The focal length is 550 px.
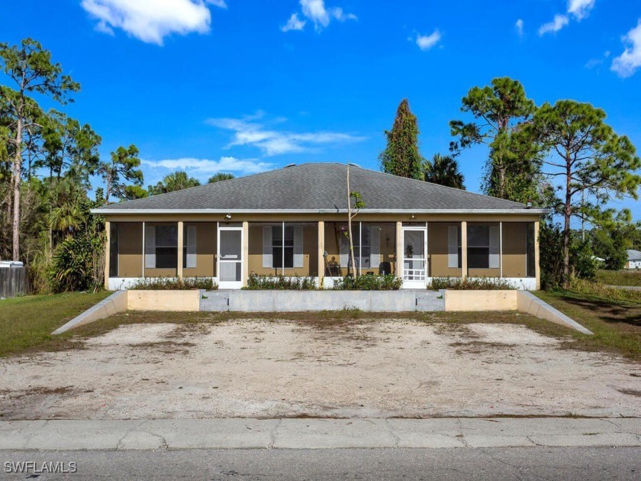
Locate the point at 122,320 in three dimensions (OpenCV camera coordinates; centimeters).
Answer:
(-573, 231, 1602)

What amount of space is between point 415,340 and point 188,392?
6.38m

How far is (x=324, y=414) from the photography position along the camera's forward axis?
21.9ft

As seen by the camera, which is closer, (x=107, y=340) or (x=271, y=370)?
(x=271, y=370)

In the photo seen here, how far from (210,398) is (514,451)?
12.7ft

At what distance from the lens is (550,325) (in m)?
15.0

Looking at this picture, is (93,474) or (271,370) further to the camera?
(271,370)

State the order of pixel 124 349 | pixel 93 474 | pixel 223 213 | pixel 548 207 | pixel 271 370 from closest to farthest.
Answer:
pixel 93 474 < pixel 271 370 < pixel 124 349 < pixel 223 213 < pixel 548 207

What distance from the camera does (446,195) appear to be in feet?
76.3

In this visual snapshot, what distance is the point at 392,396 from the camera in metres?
7.55

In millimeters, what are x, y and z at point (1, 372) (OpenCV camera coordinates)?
(-5117, 2121, 8875)

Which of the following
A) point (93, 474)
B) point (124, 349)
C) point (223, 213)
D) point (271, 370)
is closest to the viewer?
point (93, 474)

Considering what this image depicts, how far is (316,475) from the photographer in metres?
4.78

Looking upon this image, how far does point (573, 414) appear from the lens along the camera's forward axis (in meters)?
6.65

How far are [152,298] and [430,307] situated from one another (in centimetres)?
928

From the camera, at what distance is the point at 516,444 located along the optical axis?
5.59m

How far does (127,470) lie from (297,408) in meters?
2.50

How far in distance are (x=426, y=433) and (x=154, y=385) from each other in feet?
13.7

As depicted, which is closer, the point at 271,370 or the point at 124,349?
the point at 271,370

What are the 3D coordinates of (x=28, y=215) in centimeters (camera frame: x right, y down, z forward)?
(-1805, -153, 3425)

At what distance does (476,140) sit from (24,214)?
28.2m

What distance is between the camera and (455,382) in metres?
8.41

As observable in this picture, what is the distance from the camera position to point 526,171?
24.5m
